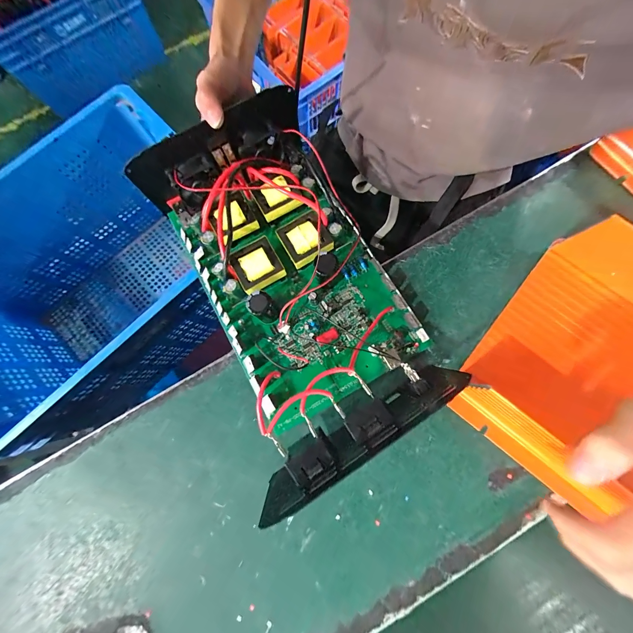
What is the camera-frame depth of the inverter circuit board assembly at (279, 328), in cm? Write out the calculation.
Edges: (165, 138), (367, 463)
Real size parallel to the image plane ~ 37.7 cm
Size in the image = sqrt((367 - 165)**2 + (463 - 138)**2) = 383 px
Focal length ~ 280 px
Distance from the camera = focal length * real size / size in the image = 280 * 37.7 / 383 = 27.6 cm
